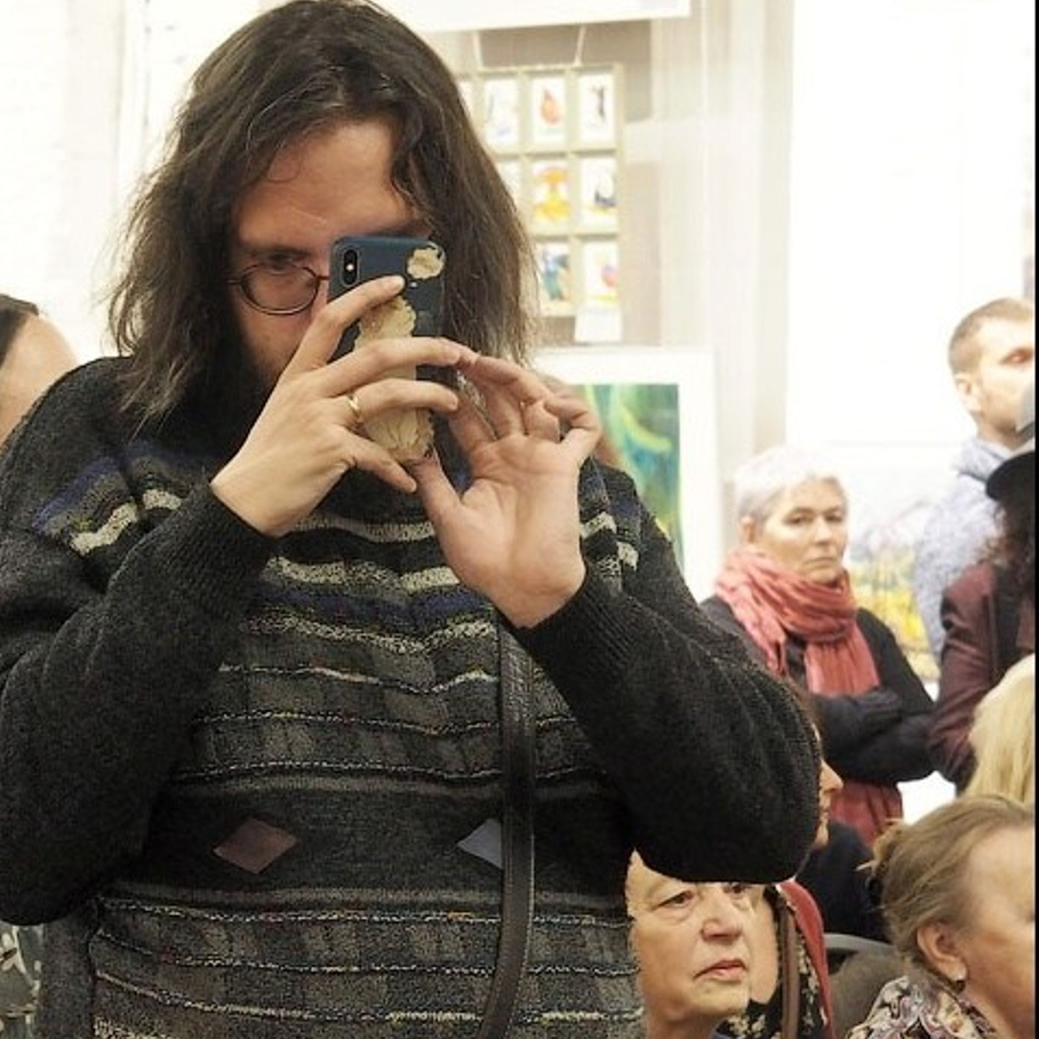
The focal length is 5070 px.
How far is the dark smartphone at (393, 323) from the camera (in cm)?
329.0
